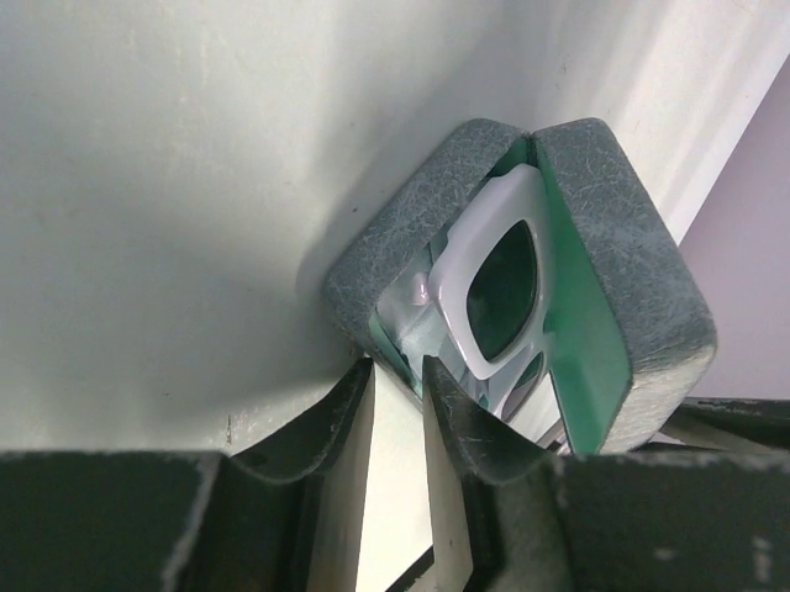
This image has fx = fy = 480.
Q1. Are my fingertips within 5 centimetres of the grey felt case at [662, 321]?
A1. no

